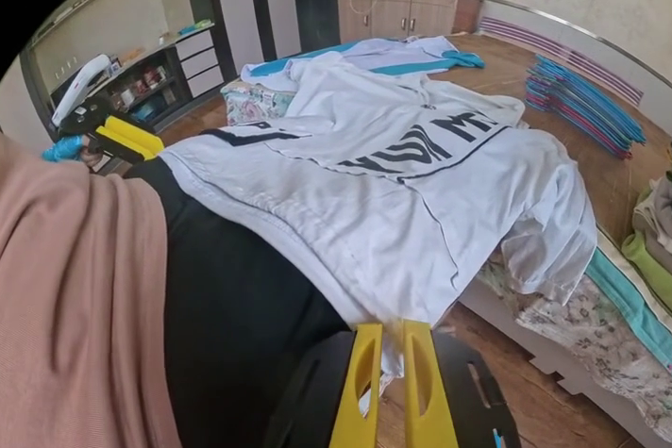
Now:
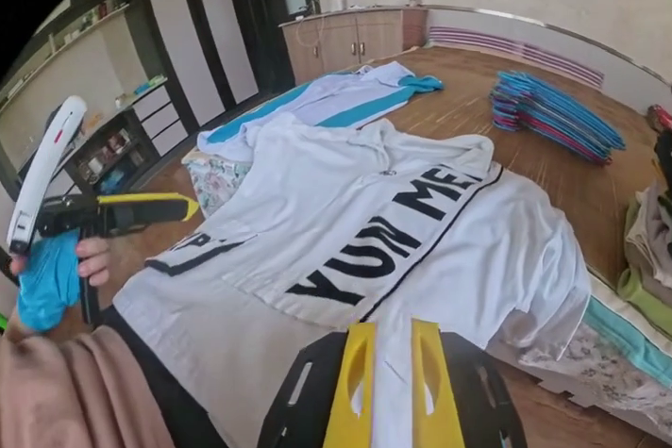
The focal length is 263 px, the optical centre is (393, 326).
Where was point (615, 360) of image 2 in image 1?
[613, 327]
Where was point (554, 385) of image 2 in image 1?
[546, 362]
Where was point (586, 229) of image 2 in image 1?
[598, 195]
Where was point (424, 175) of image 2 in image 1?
[459, 115]
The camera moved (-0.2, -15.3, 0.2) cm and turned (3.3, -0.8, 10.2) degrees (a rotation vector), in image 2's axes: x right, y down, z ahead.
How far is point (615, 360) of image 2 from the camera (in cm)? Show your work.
Match in image 1: (613, 327)
Lens distortion: too large to triangulate
Depth by eye ≈ 51.2 cm
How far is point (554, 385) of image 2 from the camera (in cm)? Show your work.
Match in image 1: (546, 362)
Lens distortion: too large to triangulate
Depth by eye ≈ 95.4 cm
